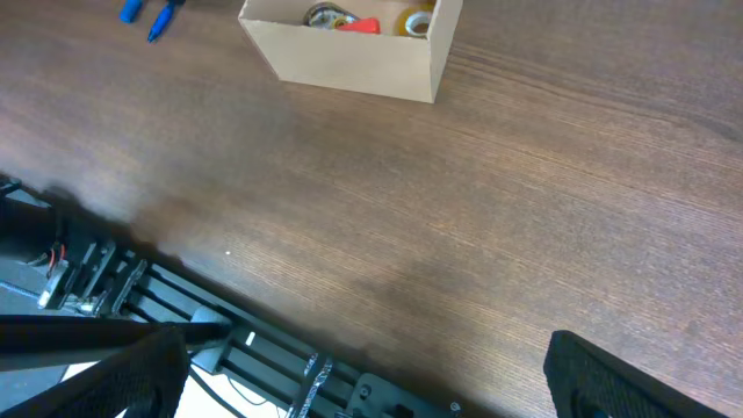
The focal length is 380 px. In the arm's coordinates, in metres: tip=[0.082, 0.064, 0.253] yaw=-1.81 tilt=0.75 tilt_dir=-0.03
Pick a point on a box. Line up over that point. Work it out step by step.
Box: at (386, 64)
Where the gripper would land: (425, 329)
Gap right in the picture: about -0.024 m
Gap up in the picture: about 0.240 m
Picture right, in the arm's axes = (cos(yaw), sin(yaw)) = (cos(-1.81), sin(-1.81)) = (-0.237, -0.972)
Picture up, in the arm's axes = (-sin(yaw), cos(yaw)) = (0.972, -0.237)
Move = gap right * picture right + gap up * picture up = -0.024 * (-0.237, -0.972) + 0.240 * (0.972, -0.237) = (0.239, -0.034) m
Goal = tip + move = (0.082, 0.064) + (0.239, -0.034) = (0.321, 0.030) m
Length of the move = sqrt(0.239^2 + (-0.034)^2) = 0.241 m
Already lined up (within 0.02 m)? 0.241 >= 0.02, so no
